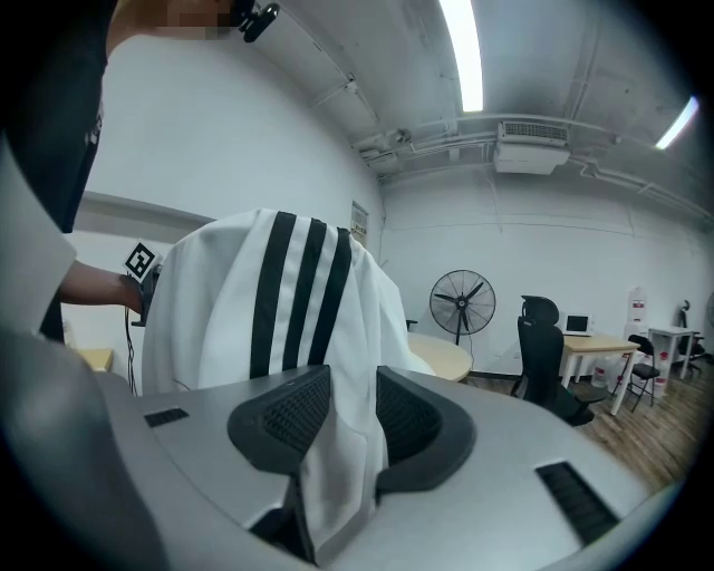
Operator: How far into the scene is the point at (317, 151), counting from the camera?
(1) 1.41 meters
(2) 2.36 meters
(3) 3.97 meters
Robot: 1
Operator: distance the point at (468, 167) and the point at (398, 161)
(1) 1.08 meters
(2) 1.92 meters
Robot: 1
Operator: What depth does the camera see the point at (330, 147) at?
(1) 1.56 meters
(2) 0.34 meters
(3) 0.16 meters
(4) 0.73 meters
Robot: 1
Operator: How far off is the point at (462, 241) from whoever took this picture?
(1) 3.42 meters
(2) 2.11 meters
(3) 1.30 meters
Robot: 2
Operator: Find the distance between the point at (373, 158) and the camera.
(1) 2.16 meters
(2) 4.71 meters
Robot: 1
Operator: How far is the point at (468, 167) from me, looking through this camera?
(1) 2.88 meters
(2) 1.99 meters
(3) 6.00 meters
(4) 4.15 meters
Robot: 2
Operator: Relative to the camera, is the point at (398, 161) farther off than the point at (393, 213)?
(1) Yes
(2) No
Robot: 2
